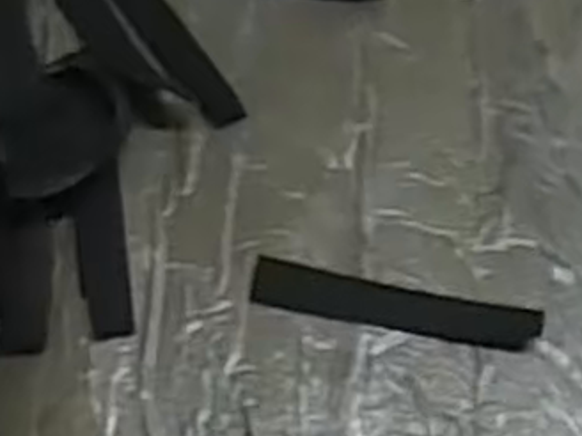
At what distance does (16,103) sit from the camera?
1.431 feet

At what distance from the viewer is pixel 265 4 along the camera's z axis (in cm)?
46.1

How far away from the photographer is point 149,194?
42.9 centimetres

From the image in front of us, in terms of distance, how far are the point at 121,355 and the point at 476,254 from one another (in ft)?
0.387

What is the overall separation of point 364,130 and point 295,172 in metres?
0.029

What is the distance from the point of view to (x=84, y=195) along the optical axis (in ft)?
1.395

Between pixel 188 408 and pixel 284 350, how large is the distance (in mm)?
35

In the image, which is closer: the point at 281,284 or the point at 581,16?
the point at 281,284

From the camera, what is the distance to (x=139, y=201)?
1.401ft

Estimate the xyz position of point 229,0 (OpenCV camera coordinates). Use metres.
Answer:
(-0.021, -0.076, 0.461)

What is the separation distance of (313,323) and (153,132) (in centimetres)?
8.7

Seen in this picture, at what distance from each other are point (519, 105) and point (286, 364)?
0.122 meters

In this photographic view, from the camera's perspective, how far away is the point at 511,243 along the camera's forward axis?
419 millimetres

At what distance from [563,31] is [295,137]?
4.04 inches

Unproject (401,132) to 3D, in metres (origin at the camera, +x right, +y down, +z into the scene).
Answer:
(0.038, -0.029, 0.438)

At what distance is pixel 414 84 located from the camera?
0.445 meters

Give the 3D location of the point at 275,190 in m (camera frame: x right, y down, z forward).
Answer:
(-0.005, -0.009, 0.428)

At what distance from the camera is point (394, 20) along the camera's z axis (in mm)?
456

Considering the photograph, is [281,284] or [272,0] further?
[272,0]

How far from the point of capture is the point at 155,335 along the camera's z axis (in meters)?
0.407
